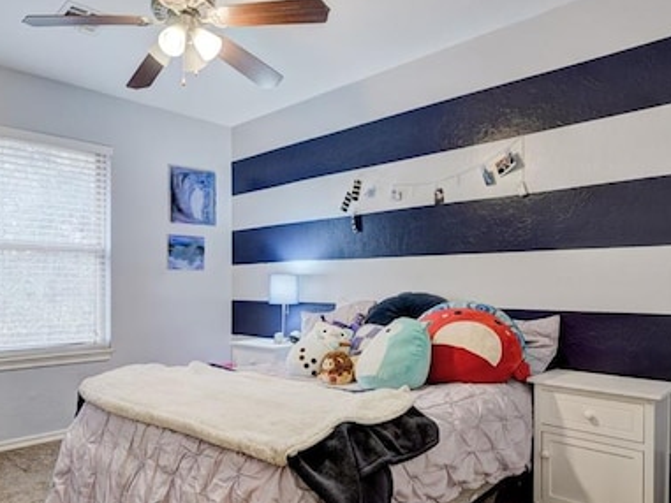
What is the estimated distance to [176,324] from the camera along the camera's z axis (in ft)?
13.8

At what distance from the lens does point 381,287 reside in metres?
3.69

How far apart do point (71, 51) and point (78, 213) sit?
1096 millimetres

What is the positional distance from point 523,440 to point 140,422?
173 centimetres

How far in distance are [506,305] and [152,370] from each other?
201 centimetres

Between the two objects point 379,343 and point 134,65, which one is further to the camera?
point 134,65

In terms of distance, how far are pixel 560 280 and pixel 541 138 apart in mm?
779

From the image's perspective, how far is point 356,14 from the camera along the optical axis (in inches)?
118

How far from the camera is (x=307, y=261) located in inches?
163

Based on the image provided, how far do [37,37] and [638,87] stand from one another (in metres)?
3.19

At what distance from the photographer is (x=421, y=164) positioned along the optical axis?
3565mm

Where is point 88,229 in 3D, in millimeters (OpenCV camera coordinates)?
(-1833, -167, 3681)

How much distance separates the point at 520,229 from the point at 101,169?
2886 millimetres

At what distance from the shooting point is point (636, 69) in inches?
112

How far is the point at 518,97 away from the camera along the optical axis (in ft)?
10.5

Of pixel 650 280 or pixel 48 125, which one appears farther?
pixel 48 125

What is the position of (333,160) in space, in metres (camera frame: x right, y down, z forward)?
(-0.04, -0.67, 4.05)

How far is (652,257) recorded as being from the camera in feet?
8.94

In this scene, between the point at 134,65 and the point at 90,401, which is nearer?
the point at 90,401

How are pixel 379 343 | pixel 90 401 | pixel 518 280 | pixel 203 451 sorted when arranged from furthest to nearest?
pixel 518 280
pixel 379 343
pixel 90 401
pixel 203 451

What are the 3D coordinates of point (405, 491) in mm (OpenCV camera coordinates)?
(221, 778, 1678)

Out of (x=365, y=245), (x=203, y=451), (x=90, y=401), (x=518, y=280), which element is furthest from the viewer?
(x=365, y=245)

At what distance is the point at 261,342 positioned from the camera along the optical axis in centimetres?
408
